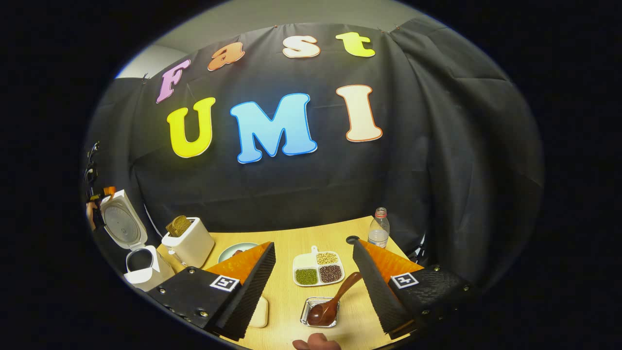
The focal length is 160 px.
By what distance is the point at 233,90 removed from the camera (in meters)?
0.61

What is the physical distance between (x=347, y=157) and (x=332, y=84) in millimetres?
436

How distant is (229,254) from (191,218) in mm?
269

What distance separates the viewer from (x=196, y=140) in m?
0.63

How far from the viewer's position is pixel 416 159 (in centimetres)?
72.2

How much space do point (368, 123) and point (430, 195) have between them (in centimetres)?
57.7

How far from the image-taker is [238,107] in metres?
0.63

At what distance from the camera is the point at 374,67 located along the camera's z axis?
0.65m

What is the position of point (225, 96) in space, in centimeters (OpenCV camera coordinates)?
(-44.7, -48.3, 61.5)

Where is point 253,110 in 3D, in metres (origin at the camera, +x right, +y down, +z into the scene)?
(-0.275, -0.372, 0.646)

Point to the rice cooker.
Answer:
(138,242)

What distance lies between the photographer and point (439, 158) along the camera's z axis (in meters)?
0.59

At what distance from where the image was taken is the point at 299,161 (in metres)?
0.71

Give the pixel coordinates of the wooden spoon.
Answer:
(319, 315)

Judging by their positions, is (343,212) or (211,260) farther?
(343,212)

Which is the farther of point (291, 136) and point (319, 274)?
point (291, 136)

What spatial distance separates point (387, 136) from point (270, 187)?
667 mm

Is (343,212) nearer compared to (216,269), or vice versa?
(216,269)

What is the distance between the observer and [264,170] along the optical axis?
0.71m
